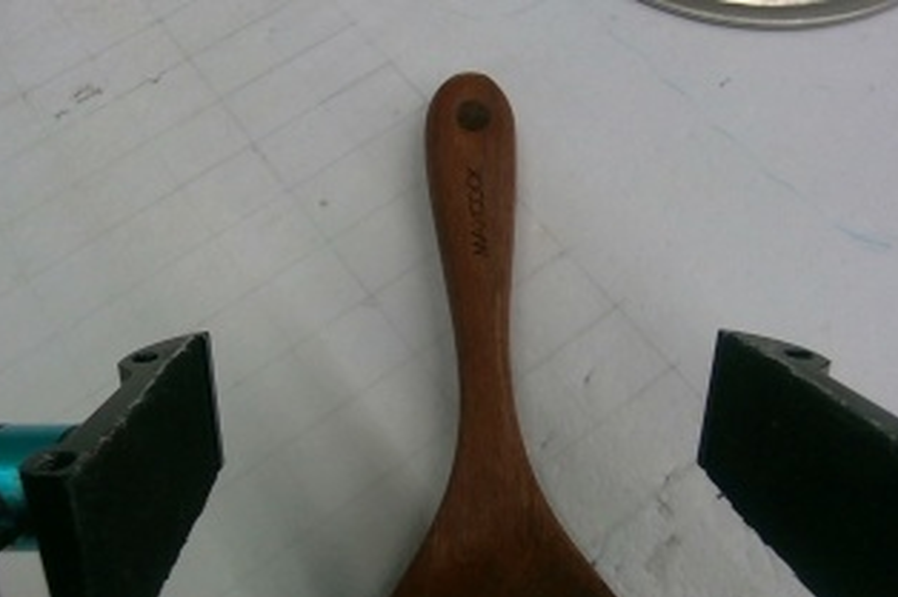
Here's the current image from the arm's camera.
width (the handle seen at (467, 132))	1.6 centimeters
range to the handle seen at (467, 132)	15.8 centimeters
